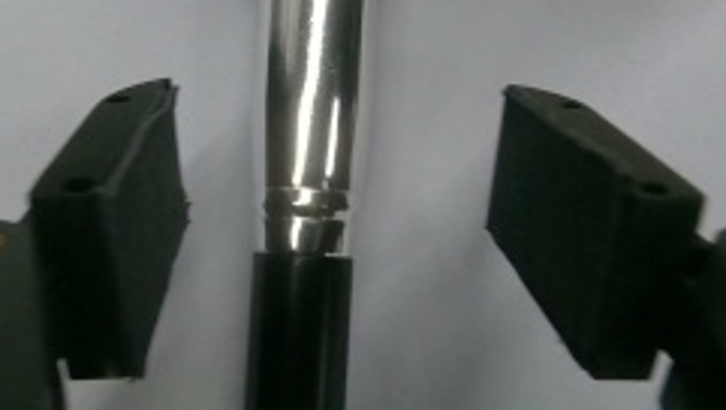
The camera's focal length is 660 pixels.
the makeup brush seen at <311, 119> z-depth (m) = 0.103
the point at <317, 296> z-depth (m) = 0.099
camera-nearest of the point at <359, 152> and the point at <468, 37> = point at <359, 152>
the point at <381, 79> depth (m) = 0.122
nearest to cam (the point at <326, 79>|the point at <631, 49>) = point at <326, 79>
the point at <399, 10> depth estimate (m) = 0.124
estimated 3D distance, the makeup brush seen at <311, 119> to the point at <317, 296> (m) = 0.028
